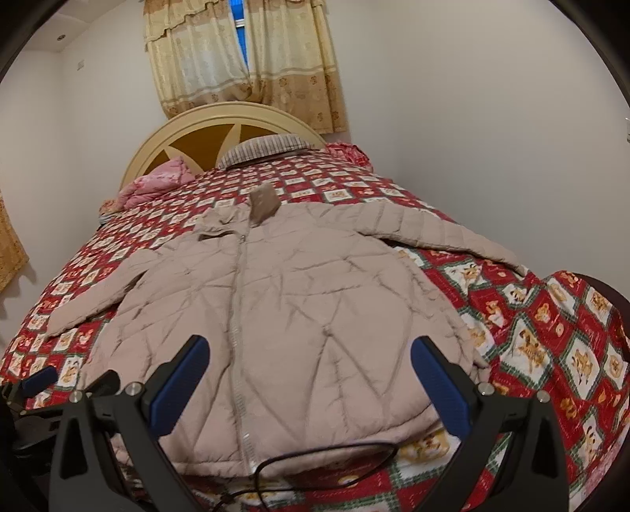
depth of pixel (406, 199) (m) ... 0.66
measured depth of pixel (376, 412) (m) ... 0.16
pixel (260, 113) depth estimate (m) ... 1.53
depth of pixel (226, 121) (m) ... 1.51
